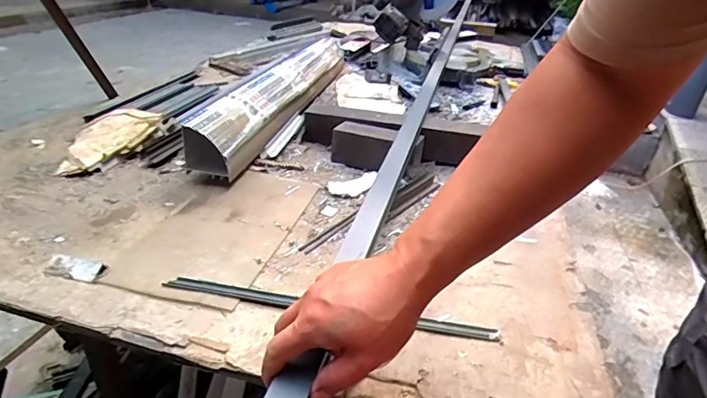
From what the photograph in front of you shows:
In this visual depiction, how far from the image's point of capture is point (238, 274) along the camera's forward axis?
0.664 m

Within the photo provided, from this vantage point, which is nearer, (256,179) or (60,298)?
(60,298)

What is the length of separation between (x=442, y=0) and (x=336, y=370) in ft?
5.671

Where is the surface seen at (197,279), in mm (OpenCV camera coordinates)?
(-217, 112, 647)

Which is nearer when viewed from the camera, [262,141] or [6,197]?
[6,197]

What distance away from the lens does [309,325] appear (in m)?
0.404

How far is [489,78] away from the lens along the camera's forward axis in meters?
1.725

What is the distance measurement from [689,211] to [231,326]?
2420mm

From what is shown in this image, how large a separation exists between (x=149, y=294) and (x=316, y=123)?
2.383 ft

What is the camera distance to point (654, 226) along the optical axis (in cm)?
230.4

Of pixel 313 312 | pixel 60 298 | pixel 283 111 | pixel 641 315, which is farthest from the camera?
pixel 641 315

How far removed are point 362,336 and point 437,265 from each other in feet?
0.284

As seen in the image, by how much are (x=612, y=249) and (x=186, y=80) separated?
6.305 ft

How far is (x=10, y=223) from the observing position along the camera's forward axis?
74.8 cm

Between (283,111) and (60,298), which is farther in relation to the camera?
(283,111)

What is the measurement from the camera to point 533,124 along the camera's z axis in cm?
38.4

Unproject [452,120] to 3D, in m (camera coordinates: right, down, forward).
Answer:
(0.309, -0.246, 1.450)

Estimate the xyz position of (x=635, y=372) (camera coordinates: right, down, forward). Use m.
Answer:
(0.899, 0.553, 1.482)

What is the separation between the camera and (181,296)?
614 millimetres

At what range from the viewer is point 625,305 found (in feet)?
5.822

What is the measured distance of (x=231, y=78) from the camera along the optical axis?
1.601 m

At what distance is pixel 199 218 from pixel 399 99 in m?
0.933

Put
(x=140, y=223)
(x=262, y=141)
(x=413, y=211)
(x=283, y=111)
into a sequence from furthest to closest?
1. (x=283, y=111)
2. (x=262, y=141)
3. (x=413, y=211)
4. (x=140, y=223)
